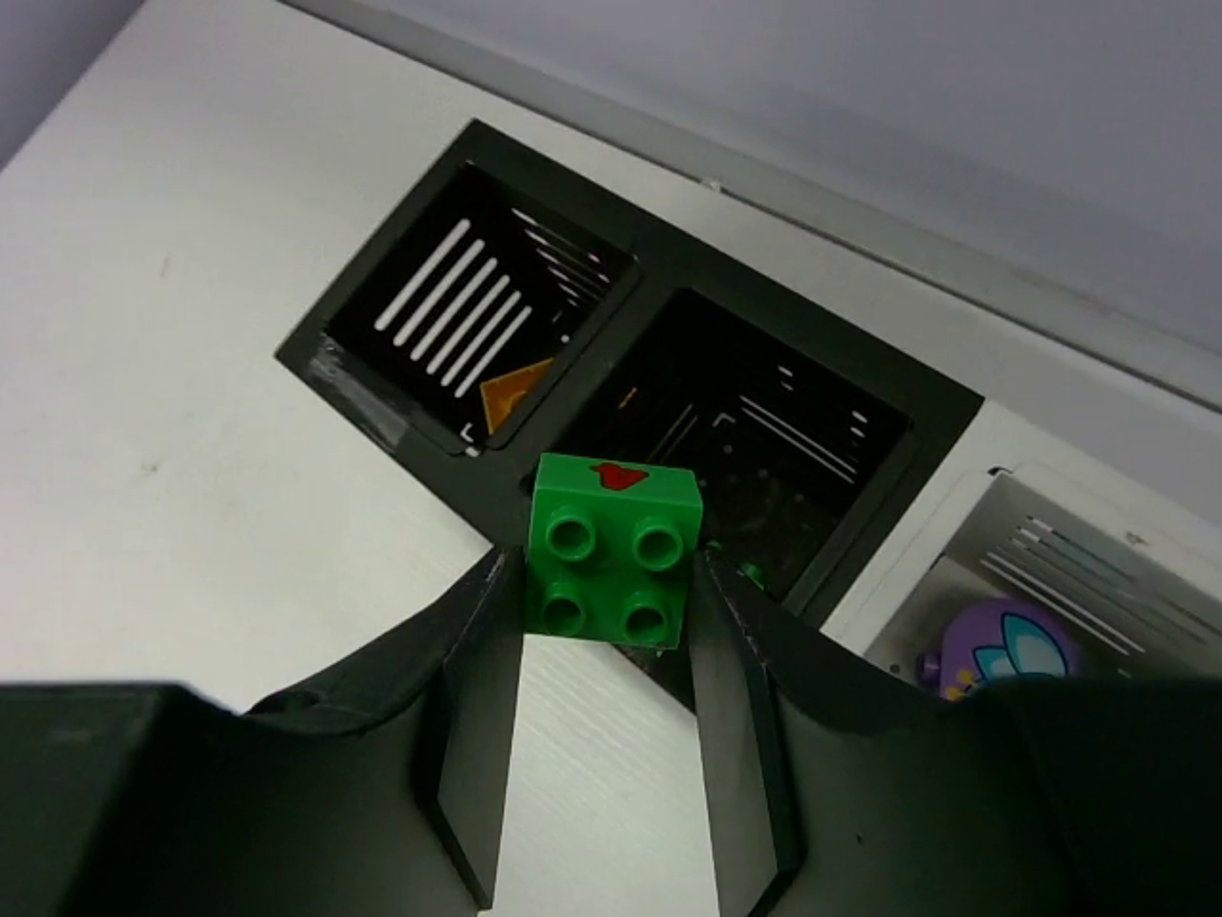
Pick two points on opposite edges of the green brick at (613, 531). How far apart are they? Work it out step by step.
Physical size ≈ 3.5 cm
Opposite edges: (599, 640), (622, 462)
Size in the image = √((622 − 599)² + (640 − 462)²) = 179 px
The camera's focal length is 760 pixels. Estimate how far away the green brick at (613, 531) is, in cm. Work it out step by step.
Depth = focal length × physical size ÷ size in the image = 760 × 3.5 ÷ 179 = 14.9 cm
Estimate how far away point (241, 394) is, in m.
0.41
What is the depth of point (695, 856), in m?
0.29
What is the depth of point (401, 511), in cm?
36.4
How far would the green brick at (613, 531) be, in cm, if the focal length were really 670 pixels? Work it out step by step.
Depth = focal length × physical size ÷ size in the image = 670 × 3.5 ÷ 179 = 13.1 cm
